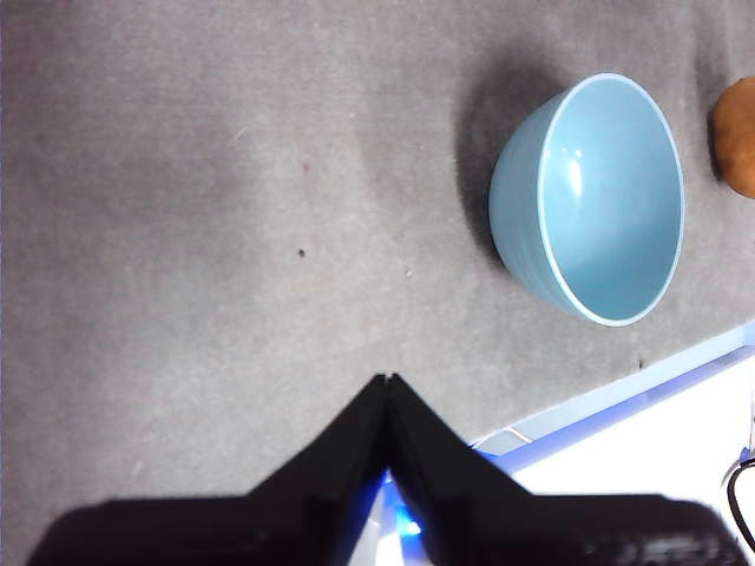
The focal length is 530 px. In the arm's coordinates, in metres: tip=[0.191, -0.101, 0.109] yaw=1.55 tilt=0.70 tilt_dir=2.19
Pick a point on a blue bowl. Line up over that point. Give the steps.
Blue bowl: pixel (588, 189)
Spot straight below the gripper: (240, 368)
Offset right in the picture ≈ 0.208 m
Offset up in the picture ≈ 0.092 m
Picture right, in the arm's axes = (cos(yaw), sin(yaw)) = (cos(1.55), sin(1.55)) = (0.021, 1.000)
Picture up, in the arm's axes = (-sin(yaw), cos(yaw)) = (-1.000, 0.021)
Move = offset right * picture right + offset up * picture up = 0.208 * (0.021, 1.000) + 0.092 * (-1.000, 0.021) = (-0.088, 0.210) m
Target = tip + move = (0.191, -0.101) + (-0.088, 0.210) = (0.103, 0.109) m
Length of the move = sqrt((-0.088)^2 + 0.210^2) = 0.228 m
Lined up before moving (within 0.02 m)? 0.228 >= 0.02, so no
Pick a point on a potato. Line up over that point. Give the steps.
Potato: pixel (735, 106)
Spot straight below the gripper: (240, 368)
Offset right in the picture ≈ 0.371 m
Offset up in the picture ≈ 0.171 m
Picture right, in the arm's axes = (cos(yaw), sin(yaw)) = (cos(1.55), sin(1.55)) = (0.021, 1.000)
Picture up, in the arm's axes = (-sin(yaw), cos(yaw)) = (-1.000, 0.021)
Move = offset right * picture right + offset up * picture up = 0.371 * (0.021, 1.000) + 0.171 * (-1.000, 0.021) = (-0.163, 0.375) m
Target = tip + move = (0.191, -0.101) + (-0.163, 0.375) = (0.028, 0.274) m
Length of the move = sqrt((-0.163)^2 + 0.375^2) = 0.409 m
Lined up before moving (within 0.02 m)? 0.409 >= 0.02, so no
